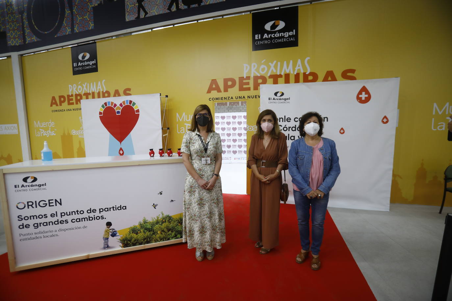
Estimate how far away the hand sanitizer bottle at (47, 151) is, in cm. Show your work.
Endpoints: (45, 140), (47, 161)
Actual span ≈ 21.7 cm
Span in the image = √((47 − 45)² + (161 − 140)²) = 21 px
Focal length ≈ 200 px
Distance from the camera = focal length × actual span ÷ span in the image = 200 × 21.7 ÷ 21 = 206.7 cm
